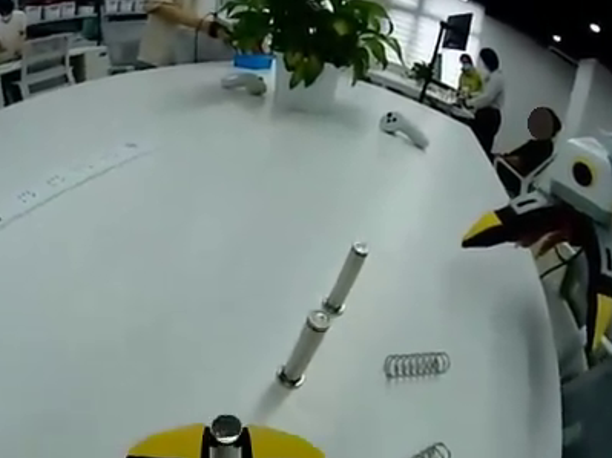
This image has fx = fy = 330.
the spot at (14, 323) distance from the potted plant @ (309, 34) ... 26 in
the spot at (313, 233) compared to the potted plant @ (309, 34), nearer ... the spot at (313, 233)
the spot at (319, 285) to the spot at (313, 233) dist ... 3 in
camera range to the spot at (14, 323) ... 6 in
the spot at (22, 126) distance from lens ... 17 in
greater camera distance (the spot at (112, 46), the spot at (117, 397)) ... the spot at (112, 46)
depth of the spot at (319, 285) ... 10 in
